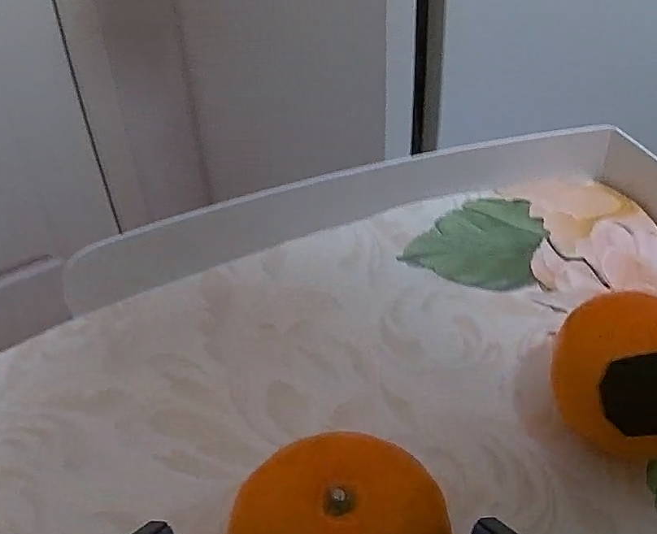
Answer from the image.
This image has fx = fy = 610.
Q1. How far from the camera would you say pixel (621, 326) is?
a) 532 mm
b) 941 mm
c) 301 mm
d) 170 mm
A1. d) 170 mm

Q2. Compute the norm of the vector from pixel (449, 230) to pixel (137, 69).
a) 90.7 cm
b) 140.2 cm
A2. a) 90.7 cm

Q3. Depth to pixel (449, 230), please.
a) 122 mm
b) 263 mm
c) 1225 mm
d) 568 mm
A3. b) 263 mm

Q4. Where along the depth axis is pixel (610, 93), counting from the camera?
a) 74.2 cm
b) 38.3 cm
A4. b) 38.3 cm

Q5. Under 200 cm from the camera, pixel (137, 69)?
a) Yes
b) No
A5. a) Yes

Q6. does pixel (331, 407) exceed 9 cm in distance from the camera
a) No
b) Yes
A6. b) Yes

